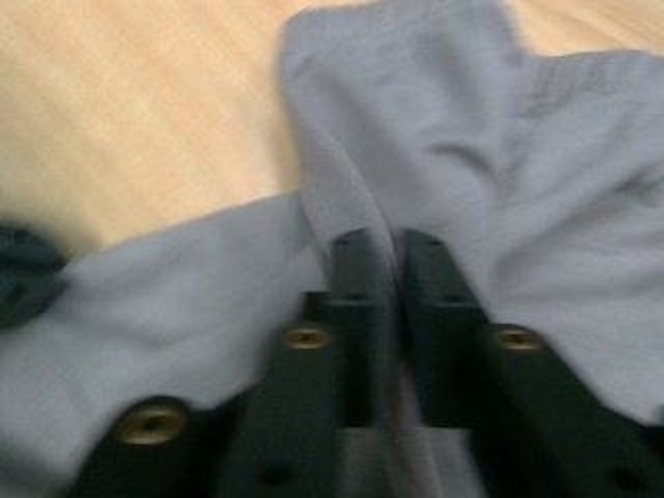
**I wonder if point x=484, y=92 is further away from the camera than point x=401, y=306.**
Yes.

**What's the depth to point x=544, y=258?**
14.4 cm.

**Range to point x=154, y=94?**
16.9 cm.

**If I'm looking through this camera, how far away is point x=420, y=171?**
14.7 cm.

